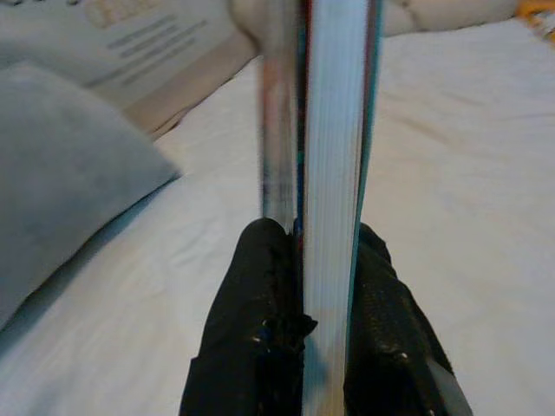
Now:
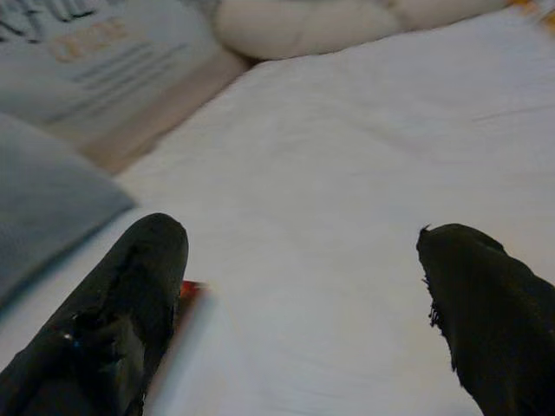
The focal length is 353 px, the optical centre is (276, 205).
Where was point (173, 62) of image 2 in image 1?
[195, 38]
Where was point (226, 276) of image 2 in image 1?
hidden
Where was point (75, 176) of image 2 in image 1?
[134, 142]
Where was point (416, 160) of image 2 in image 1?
[454, 150]
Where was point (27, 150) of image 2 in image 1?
[91, 113]
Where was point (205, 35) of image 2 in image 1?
[223, 14]
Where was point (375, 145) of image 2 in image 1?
[412, 134]
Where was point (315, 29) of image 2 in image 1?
hidden
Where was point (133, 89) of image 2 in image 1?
[160, 62]
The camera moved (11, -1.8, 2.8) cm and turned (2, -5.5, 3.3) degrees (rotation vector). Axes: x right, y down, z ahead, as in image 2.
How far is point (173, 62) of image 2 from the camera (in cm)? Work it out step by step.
In image 1: (195, 38)
Lens distortion: small
With the camera's turn undone = (195, 38) rotated by (-2, 5.5, -3.3) degrees = (222, 59)
Disparity in x = 222 - 173 = 49 px
Pixels from centre = 222 - 276 = -54 px
Depth = (focal length * move right - pixels from centre * move ahead) / disparity = (353 * 11 - (-54) * 2.8) / 49 = (3883 - (-151.2)) / 49 = 4034.2 / 49 = 82.3 cm
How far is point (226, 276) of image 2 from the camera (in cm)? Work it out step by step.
In image 1: hidden, so can't triangulate
Depth ≈ 34.3 cm
